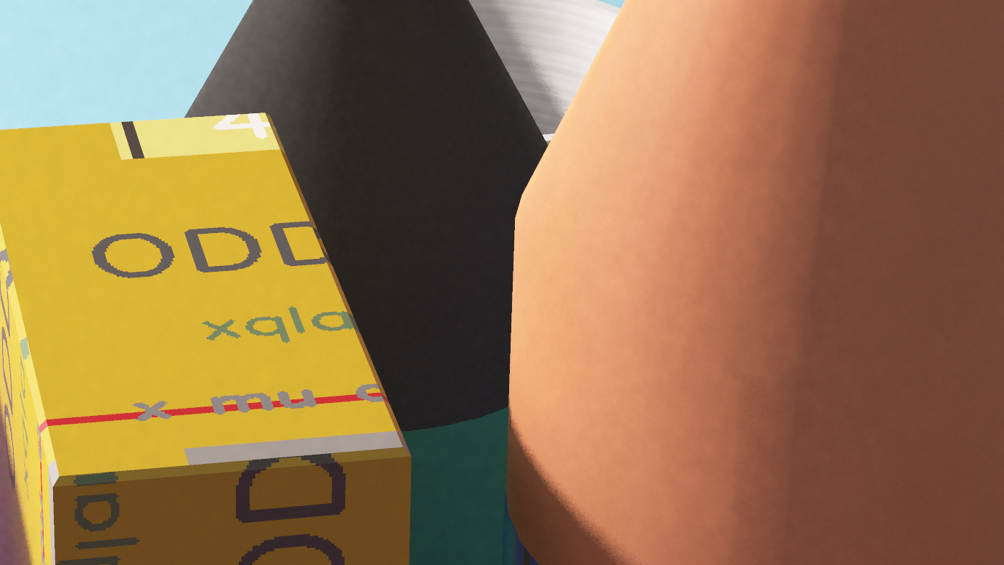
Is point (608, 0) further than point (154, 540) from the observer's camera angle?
Yes

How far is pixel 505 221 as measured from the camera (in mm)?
510

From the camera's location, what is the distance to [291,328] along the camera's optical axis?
410 millimetres

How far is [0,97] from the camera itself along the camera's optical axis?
2.955 feet

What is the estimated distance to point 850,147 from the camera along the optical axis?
37.6cm

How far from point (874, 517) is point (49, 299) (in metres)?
0.101

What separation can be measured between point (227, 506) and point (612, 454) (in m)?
0.044

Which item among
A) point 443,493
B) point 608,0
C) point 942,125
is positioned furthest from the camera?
point 608,0

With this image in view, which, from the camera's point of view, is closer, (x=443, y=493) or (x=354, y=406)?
(x=354, y=406)

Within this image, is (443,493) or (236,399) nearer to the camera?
(236,399)

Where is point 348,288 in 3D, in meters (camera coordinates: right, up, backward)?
(-0.022, -0.001, -0.500)

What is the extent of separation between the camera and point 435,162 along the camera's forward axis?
19.83 inches

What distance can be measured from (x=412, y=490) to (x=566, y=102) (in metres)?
0.248

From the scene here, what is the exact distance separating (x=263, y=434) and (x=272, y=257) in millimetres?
44

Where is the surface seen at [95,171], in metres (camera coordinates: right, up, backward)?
(-0.051, 0.014, -0.447)

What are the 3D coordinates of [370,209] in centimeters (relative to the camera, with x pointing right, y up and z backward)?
(-1.9, 1.0, -50.1)

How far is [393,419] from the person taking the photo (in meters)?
0.391

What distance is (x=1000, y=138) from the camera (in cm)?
37.9

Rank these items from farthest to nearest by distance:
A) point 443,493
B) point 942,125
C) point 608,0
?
point 608,0 → point 443,493 → point 942,125

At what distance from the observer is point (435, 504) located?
51.7 cm

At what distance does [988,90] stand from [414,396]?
149 mm

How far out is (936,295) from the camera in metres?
0.378

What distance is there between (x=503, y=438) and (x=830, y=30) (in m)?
0.155
